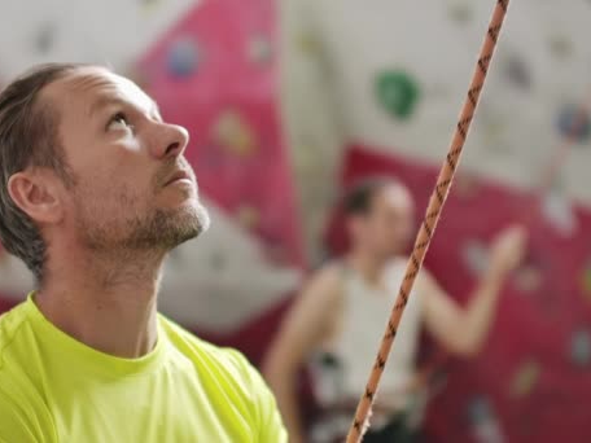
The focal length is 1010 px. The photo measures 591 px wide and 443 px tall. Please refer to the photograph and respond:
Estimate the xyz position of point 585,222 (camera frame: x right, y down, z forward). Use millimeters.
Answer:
(669, 1, 2349)

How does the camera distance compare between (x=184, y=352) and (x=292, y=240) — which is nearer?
(x=184, y=352)

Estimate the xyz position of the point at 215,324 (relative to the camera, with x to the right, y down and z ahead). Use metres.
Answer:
(-0.17, 0.22, 2.11)

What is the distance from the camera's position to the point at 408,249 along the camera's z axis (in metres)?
2.28

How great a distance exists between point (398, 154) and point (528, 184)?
0.31 metres

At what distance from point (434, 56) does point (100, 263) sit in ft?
4.79

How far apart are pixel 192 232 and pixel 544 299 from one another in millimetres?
1555

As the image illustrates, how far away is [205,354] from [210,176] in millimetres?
1095

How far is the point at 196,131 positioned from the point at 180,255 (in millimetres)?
255

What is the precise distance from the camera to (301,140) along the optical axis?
2.20 meters

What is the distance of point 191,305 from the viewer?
2081 millimetres

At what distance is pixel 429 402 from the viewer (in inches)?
89.1

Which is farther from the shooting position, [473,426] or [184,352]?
[473,426]

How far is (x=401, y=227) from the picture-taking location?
2.19m

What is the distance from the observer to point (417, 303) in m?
2.21

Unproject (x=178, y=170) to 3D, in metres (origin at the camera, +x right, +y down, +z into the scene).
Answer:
(-0.11, -0.05, 0.95)

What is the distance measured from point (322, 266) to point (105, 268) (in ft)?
4.16

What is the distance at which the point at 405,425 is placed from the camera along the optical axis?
2175 mm

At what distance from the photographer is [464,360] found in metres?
2.29

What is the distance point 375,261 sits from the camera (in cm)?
217

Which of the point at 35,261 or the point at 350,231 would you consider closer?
the point at 35,261
